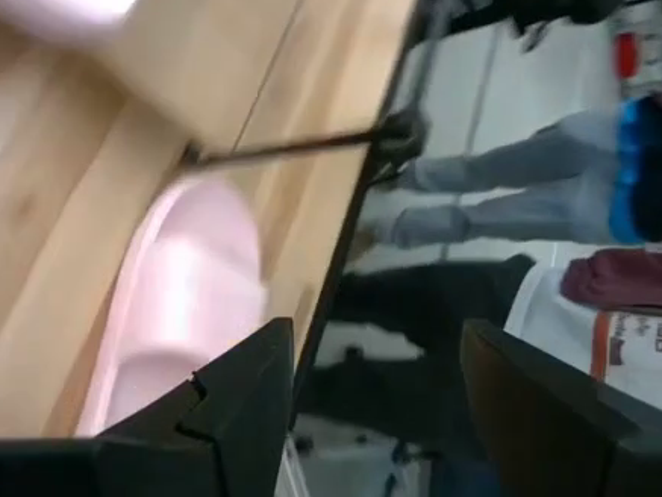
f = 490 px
Distance from camera: which is greater, point <120, 305> or point <308, 356>?
Answer:
point <308, 356>
between the slide at pixel <173, 309> and point <235, 265> which is further from camera
Answer:
point <235, 265>
What is the Euclidean distance between point <217, 375> and the slide at pixel <173, 309>?
Answer:
0.257 metres
What's the camera depth reading for point <37, 129>?
Answer:
0.289 metres
Is point <514, 194> nearer to the camera than point <256, 168>, or the other way round?
Answer:
point <256, 168>
I want to know how far point <217, 375> is from the camera.
Answer:
0.075 metres
distance from point <514, 194> to point <256, 168>?
Answer:
1.088 metres
